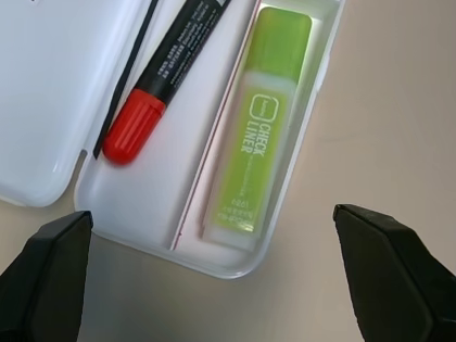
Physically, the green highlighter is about 11.3 cm in length.
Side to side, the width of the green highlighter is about 2.5 cm.
